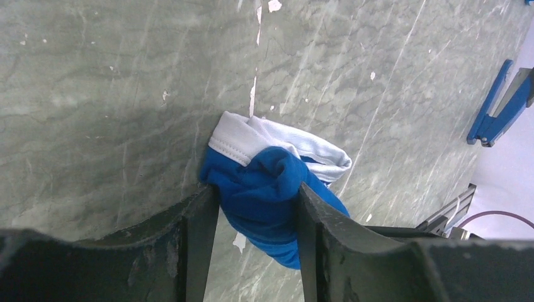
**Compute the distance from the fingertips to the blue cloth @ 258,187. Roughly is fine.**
2 cm

